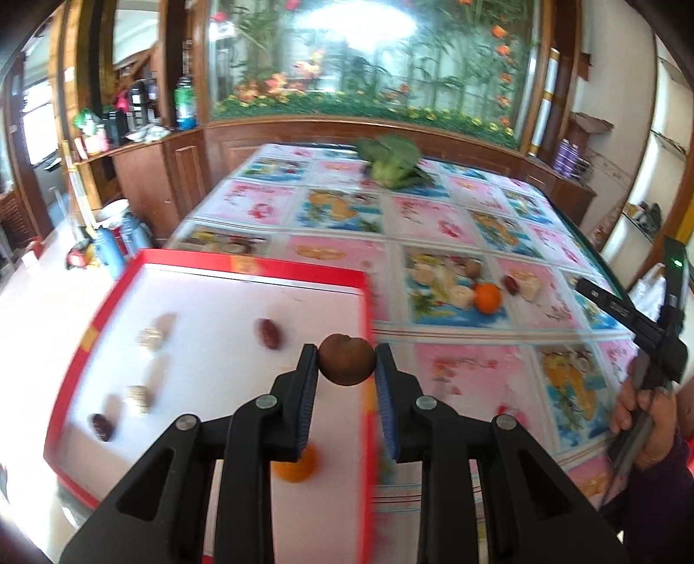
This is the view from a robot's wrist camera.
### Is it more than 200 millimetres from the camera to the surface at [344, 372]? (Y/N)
N

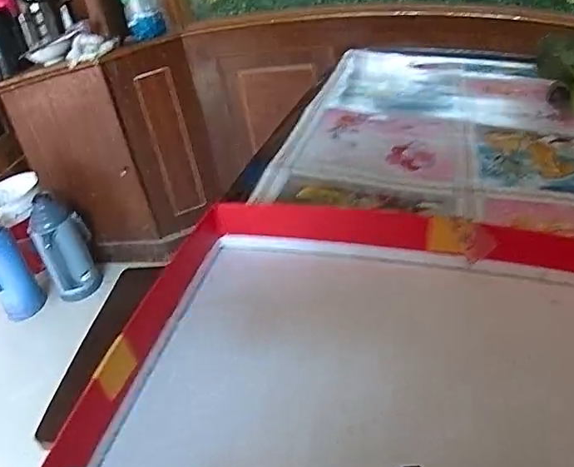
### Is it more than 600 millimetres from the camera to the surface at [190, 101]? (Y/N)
Y

